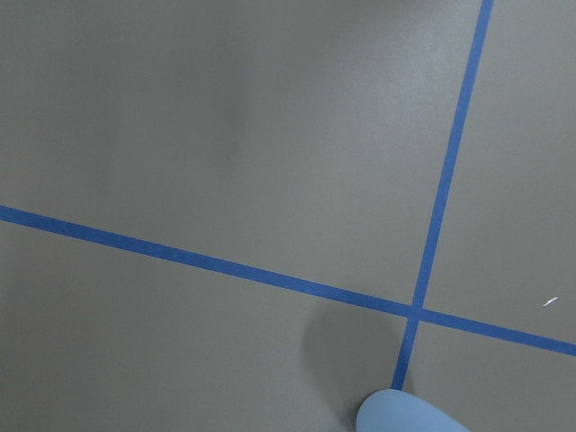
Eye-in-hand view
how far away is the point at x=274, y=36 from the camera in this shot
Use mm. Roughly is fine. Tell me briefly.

324 mm.

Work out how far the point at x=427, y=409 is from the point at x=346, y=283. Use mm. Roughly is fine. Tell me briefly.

Around 105 mm, point to point.

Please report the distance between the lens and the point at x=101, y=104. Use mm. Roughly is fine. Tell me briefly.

Maybe 305 mm.

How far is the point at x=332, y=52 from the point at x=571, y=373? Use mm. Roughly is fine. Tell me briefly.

Roughly 347 mm.

